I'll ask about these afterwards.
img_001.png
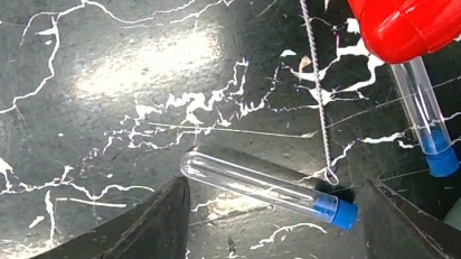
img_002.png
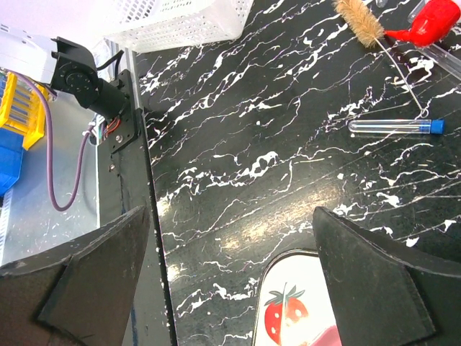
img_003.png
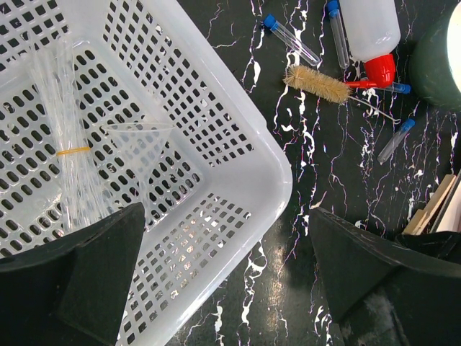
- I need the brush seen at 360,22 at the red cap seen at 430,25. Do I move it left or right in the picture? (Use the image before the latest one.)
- Right.
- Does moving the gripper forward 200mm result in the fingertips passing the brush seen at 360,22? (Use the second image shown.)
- No.
